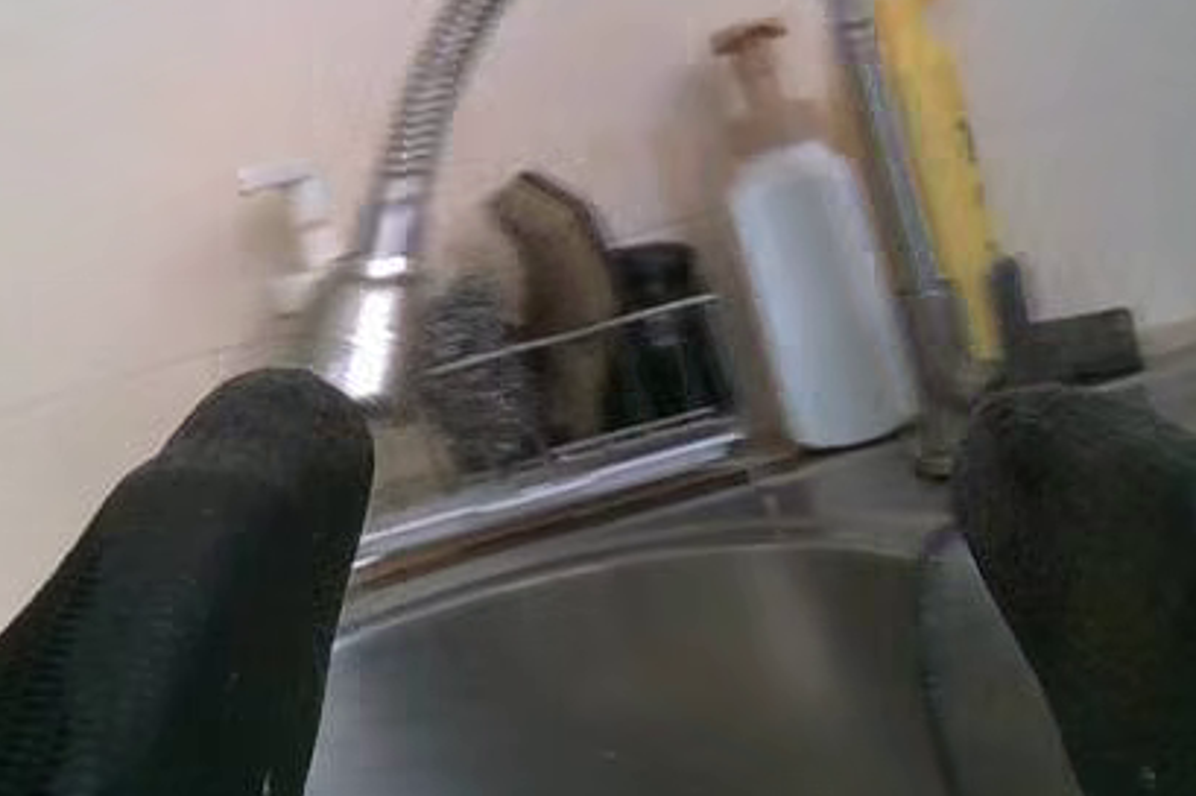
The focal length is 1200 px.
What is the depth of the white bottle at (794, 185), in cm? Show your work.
Physical span ≈ 18.5 cm
Edge pixels: (754, 25), (858, 442)
Span in pixels = √((858 − 754)² + (442 − 25)²) = 430 px
Distance = focal length × physical span ÷ span in pixels = 1200 × 18.5 ÷ 430 = 51.6 cm
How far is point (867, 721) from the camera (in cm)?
42.6
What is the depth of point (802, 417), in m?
0.519
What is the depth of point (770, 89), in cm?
51.8
